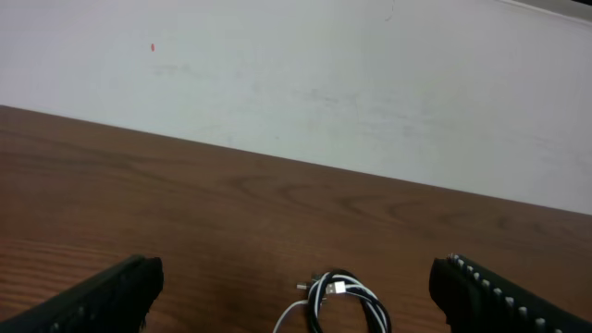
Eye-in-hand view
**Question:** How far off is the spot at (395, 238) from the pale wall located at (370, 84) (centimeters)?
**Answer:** About 26.9 cm.

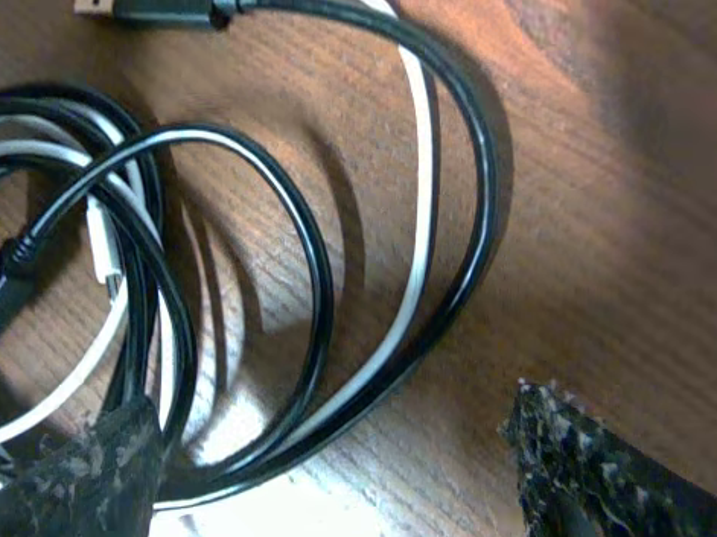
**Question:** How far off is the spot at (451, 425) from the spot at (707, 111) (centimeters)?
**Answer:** About 8.4 cm.

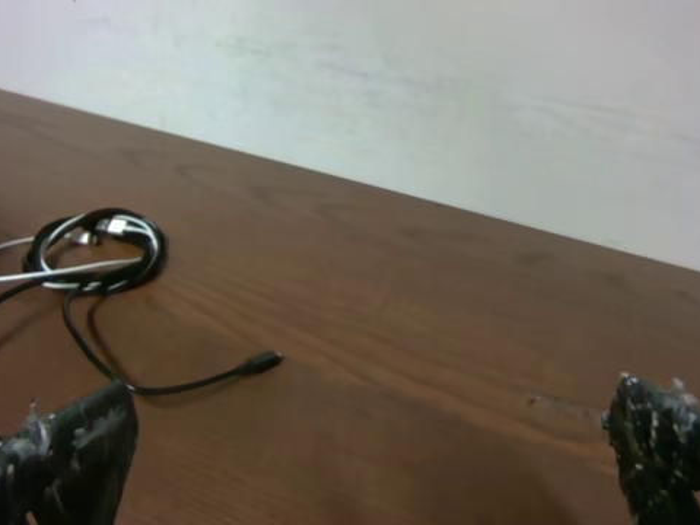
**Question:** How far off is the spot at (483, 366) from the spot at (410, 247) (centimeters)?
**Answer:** About 18.2 cm.

